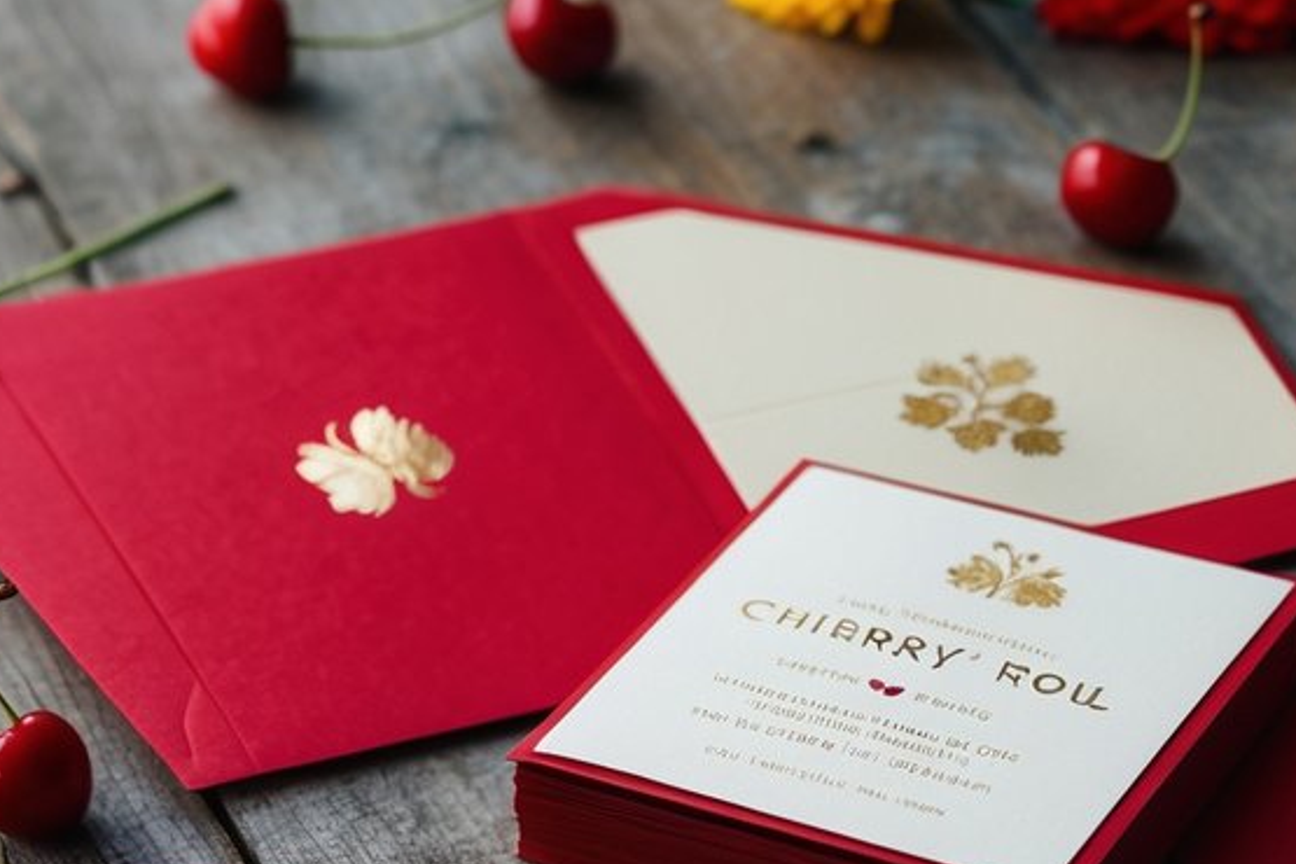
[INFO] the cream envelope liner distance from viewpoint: 0.910 m
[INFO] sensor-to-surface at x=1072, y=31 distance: 1.019 m
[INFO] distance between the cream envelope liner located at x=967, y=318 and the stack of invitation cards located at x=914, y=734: 0.169 m
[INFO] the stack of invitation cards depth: 0.764 m
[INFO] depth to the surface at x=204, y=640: 0.821 m
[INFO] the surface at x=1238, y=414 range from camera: 0.894 m
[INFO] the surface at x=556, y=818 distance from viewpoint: 0.771 m
